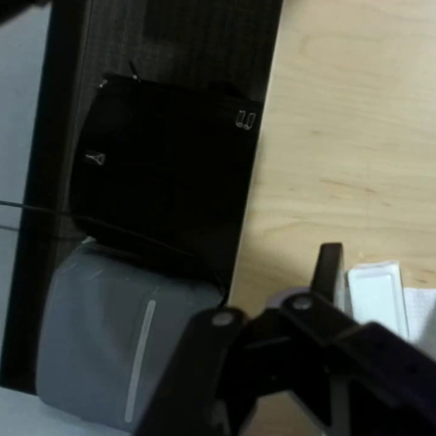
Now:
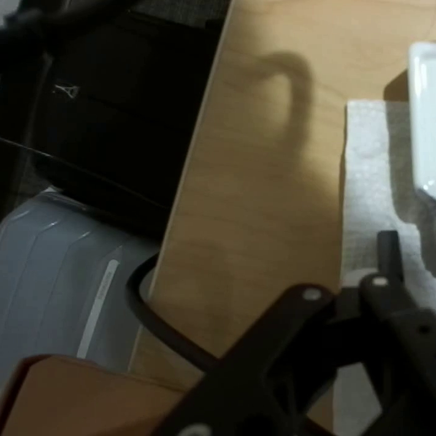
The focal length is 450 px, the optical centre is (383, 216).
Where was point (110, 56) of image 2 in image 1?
[129, 125]
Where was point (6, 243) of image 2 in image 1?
[61, 292]
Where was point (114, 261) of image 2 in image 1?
[153, 301]
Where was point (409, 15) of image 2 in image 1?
[351, 233]
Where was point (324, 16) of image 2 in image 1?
[299, 236]
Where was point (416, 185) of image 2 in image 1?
hidden
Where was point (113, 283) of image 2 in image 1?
[154, 319]
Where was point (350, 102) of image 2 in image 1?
hidden
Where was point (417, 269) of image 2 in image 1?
hidden
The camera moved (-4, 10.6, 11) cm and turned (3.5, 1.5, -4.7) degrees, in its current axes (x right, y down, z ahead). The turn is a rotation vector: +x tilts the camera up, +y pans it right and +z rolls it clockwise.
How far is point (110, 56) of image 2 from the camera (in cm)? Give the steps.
Match in image 1: (129, 125)
Lens distortion: small
Corrected for the turn = (129, 125) rotated by (-3.5, -1.5, 4.7) degrees = (124, 131)
Parallax in y = 131 - 56 = 75 px
Pixels from centre = 131 - 216 = -85 px
Depth = (focal length · move down - pixels from centre · move ahead) / parallax = (450 · 10.6 - (-85) · 11) / 75 = (4770 - (-935)) / 75 = 5705 / 75 = 76.1 cm
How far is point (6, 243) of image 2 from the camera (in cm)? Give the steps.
Match in image 1: (61, 292)
Lens distortion: small
Corrected for the turn = (61, 292) rotated by (-3.5, -1.5, 4.7) degrees = (33, 294)
Parallax in y = 294 - 243 = 51 px
Pixels from centre = 294 - 216 = 78 px
Depth = (focal length · move down - pixels from centre · move ahead) / parallax = (450 · 10.6 - 78 · 11) / 51 = (4770 - 858) / 51 = 3912 / 51 = 76.7 cm
